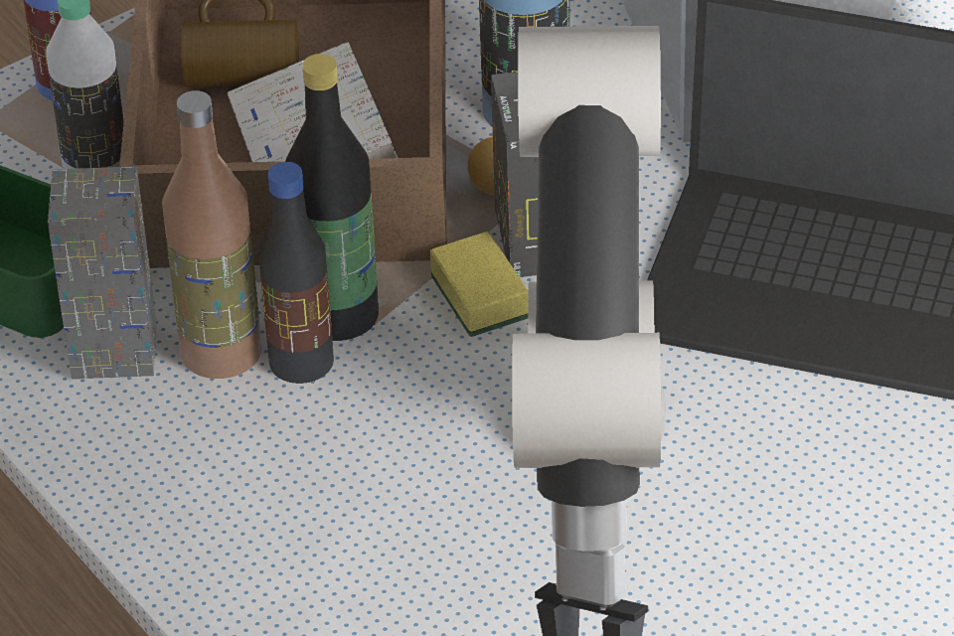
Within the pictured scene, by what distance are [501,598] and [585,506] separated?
1.370ft

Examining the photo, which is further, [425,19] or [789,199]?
[425,19]

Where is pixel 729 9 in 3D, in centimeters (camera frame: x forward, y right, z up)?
(327.4, 23.6, 28.7)

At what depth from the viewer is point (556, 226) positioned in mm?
2667

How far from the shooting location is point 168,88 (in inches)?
138.84

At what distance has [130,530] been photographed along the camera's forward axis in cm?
309.7

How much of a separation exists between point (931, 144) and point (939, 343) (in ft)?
0.655

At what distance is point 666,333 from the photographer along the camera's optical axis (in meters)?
3.240

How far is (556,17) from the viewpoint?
3.373 m

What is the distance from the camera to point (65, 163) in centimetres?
343.4

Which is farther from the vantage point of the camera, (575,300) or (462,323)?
(462,323)

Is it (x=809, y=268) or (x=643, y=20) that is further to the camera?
(x=643, y=20)

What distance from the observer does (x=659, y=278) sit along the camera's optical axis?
329.4 cm

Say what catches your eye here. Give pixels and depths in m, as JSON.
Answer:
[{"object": "bottle", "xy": [84, 89], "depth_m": 3.351}]

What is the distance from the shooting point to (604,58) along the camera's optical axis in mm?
2706

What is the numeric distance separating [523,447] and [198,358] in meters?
0.683

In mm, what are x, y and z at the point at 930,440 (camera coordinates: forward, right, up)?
(3149, 406, -110)

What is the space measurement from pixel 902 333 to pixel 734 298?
0.525ft
